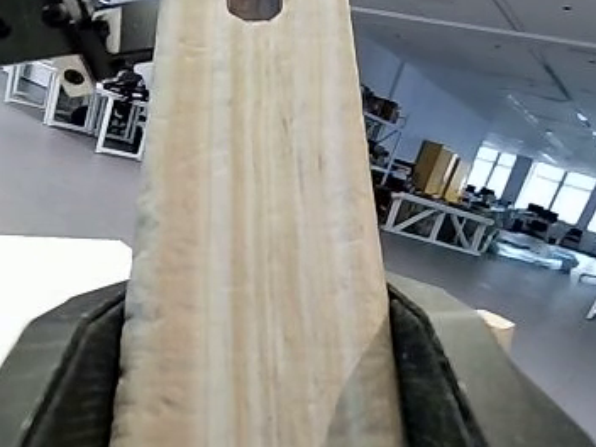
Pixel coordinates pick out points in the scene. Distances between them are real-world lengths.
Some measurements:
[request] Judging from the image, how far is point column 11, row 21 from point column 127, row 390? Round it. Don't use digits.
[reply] thirteen centimetres
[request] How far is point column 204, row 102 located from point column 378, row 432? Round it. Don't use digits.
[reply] six centimetres
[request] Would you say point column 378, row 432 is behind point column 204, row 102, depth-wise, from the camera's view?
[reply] nope
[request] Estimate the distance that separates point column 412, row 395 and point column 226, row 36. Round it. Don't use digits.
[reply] seven centimetres
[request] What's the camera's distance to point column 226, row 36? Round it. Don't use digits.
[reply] ten centimetres
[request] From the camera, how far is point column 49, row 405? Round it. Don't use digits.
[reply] six centimetres
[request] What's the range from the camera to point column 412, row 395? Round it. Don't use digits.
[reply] seven centimetres
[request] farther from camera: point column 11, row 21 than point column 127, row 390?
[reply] yep
